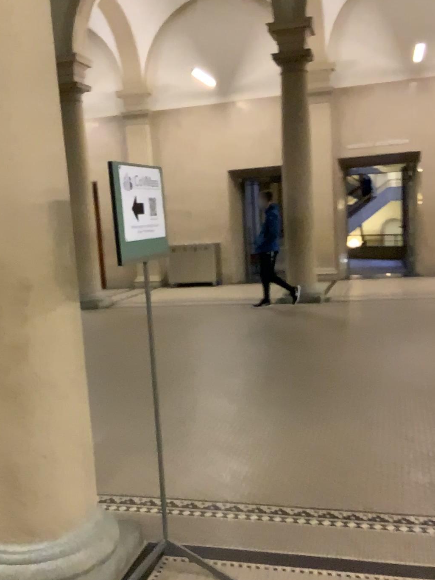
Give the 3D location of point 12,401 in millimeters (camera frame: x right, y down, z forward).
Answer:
(-832, 451, 2717)

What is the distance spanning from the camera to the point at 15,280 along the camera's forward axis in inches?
105

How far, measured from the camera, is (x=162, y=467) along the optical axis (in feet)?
14.4

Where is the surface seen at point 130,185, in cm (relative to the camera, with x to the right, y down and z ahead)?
(-35, -42, 274)

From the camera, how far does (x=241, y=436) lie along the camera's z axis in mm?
4864

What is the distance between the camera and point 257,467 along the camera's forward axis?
4.25 m

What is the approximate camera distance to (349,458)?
4.32 m

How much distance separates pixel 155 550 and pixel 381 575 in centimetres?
105

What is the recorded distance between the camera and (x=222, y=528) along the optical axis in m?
3.44

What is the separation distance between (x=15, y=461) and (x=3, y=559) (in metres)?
0.42

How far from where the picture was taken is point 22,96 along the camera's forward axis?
264cm

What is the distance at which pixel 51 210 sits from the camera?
2742 millimetres

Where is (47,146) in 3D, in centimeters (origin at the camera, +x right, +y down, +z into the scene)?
(-68, -57, 272)

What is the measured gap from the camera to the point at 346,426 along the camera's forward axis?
489cm
